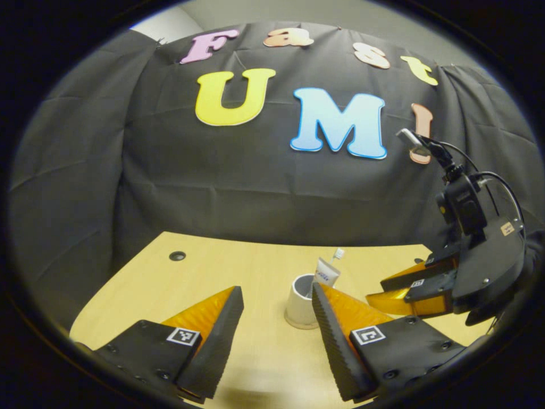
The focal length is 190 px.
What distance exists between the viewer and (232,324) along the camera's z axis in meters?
0.099

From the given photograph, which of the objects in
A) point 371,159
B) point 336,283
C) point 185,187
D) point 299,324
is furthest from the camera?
point 185,187

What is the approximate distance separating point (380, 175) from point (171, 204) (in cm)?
97.0

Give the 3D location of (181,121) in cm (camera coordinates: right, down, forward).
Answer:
(-41.0, -42.4, 65.5)

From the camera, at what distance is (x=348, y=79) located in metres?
0.576

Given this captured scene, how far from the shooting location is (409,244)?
2.533ft

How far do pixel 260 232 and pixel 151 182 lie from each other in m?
0.602

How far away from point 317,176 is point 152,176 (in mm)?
770

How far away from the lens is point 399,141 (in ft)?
2.023

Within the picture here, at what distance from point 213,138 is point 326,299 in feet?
2.467

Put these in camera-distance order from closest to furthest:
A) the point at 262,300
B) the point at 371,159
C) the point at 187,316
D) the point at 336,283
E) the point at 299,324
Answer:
the point at 187,316, the point at 299,324, the point at 262,300, the point at 336,283, the point at 371,159

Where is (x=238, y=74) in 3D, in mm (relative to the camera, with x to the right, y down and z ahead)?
(-160, -667, 602)

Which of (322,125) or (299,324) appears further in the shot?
(322,125)

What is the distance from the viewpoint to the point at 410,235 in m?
0.756

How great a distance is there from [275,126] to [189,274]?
67.9 cm

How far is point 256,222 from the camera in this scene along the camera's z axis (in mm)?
779

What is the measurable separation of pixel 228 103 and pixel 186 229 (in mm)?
678

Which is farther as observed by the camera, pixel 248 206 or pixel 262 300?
pixel 248 206

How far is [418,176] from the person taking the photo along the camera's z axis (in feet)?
2.167

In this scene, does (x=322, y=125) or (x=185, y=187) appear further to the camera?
(x=185, y=187)

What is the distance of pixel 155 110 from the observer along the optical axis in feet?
2.071

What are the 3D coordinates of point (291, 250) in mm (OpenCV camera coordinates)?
(71, 198, 655)

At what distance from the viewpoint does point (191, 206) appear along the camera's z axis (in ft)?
2.504
